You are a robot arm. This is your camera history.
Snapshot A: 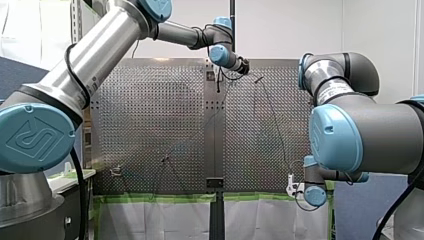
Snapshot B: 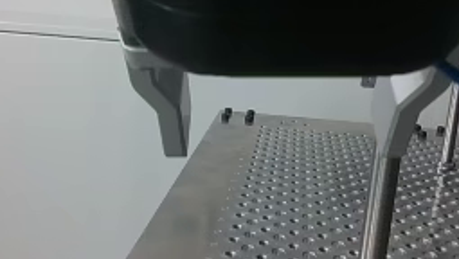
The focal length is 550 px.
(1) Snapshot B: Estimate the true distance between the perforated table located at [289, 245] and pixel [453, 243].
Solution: The direct distance between the perforated table located at [289, 245] and pixel [453, 243] works out to 120 millimetres.
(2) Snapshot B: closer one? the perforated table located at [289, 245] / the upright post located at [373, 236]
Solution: The perforated table located at [289, 245] and the upright post located at [373, 236] differ in depth, and the closer of them is the upright post.
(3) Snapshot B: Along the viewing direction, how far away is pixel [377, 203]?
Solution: Pixel [377, 203] has a depth from the camera of 229 millimetres.
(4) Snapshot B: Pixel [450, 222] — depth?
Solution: The depth at pixel [450, 222] is 418 millimetres.
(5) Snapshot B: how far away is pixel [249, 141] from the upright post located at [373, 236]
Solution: The distance from the upright post located at [373, 236] to pixel [249, 141] is 367 millimetres.
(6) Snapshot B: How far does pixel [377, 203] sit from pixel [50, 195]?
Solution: Pixel [377, 203] lies at a distance from pixel [50, 195] of about 1189 millimetres.
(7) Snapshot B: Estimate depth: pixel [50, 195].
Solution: The distance from the camera to pixel [50, 195] comes out to 1309 millimetres.
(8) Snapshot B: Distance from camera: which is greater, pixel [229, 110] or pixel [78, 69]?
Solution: Of the pair pixel [229, 110] and pixel [78, 69], the one farther out is pixel [78, 69].
